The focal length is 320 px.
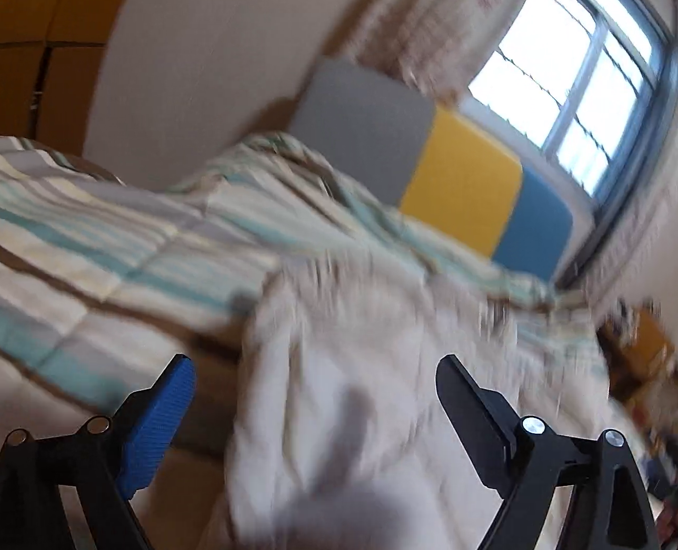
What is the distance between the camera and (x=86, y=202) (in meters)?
0.28

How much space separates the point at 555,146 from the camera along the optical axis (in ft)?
3.82

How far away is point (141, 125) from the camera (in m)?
1.07

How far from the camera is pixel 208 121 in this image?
3.529 feet

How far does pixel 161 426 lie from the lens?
0.08 meters

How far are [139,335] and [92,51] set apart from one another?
1379mm

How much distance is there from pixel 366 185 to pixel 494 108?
2.997 ft

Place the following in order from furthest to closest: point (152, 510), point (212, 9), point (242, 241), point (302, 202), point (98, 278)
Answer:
point (212, 9), point (302, 202), point (242, 241), point (98, 278), point (152, 510)

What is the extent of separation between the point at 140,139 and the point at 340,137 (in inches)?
35.20

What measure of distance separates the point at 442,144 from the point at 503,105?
72.4 cm

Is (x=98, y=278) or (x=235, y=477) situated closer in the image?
(x=235, y=477)

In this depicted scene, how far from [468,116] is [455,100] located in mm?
167

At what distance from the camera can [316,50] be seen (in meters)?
0.95

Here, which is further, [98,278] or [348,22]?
[348,22]

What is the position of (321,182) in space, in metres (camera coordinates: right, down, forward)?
(-0.041, -0.226, 0.775)

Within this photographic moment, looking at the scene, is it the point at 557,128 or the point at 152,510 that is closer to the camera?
the point at 152,510

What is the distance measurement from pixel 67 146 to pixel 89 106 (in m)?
0.20

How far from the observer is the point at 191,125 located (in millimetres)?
1083

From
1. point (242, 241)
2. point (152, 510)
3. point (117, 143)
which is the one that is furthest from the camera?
point (117, 143)

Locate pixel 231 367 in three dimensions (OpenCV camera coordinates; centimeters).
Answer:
(-7.9, 6.9, 22.7)

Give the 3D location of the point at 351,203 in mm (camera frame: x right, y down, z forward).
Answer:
(34, -181, 814)

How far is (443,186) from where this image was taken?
90.5 centimetres

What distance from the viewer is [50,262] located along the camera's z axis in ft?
0.67
